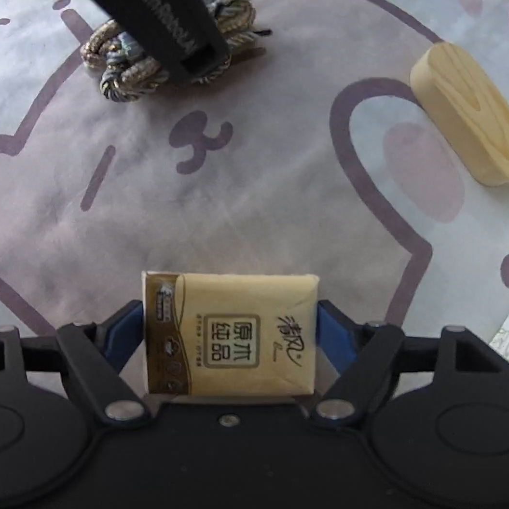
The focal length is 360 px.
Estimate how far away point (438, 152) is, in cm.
17.8
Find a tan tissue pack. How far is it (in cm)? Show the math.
Location: (218, 335)
Opposite edges: (145, 333), (315, 336)
Apparent size = √((315 - 145)² + (336 - 333)²) = 170 px
Physical size ≈ 6.0 cm
Distance from the camera = focal length · physical size / apparent size = 360 · 6.0 / 170 = 12.7 cm
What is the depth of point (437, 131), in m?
0.180
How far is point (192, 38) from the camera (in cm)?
8.1
